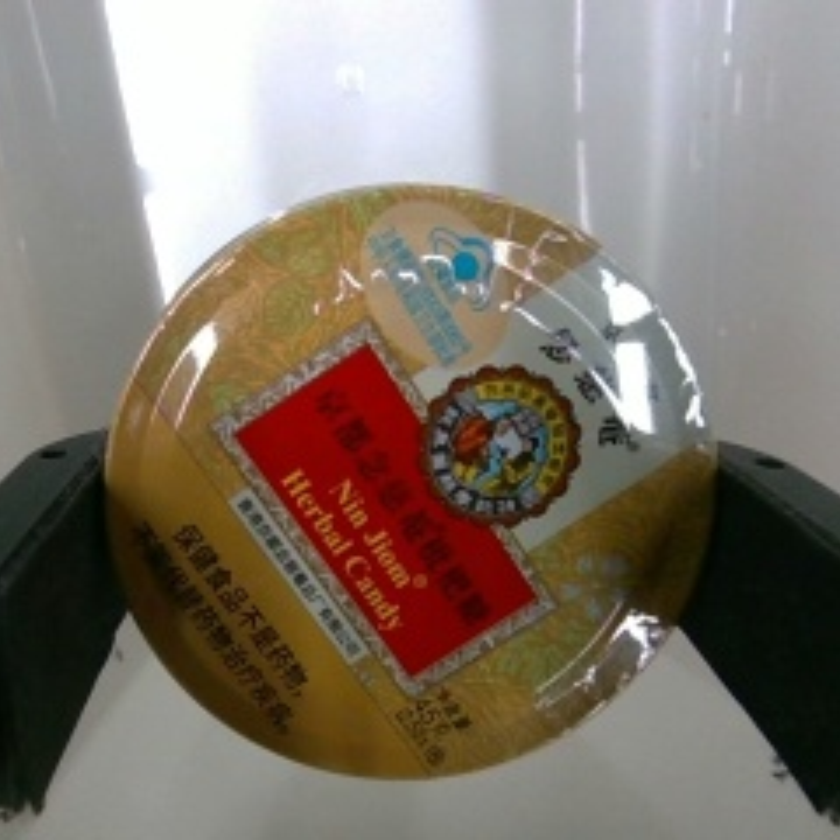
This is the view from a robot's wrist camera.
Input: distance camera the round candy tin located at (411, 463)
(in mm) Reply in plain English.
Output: The estimated depth of the round candy tin located at (411, 463) from the camera is 82 millimetres.
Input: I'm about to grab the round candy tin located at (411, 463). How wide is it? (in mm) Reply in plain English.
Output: For the round candy tin located at (411, 463), the width is 67 millimetres.
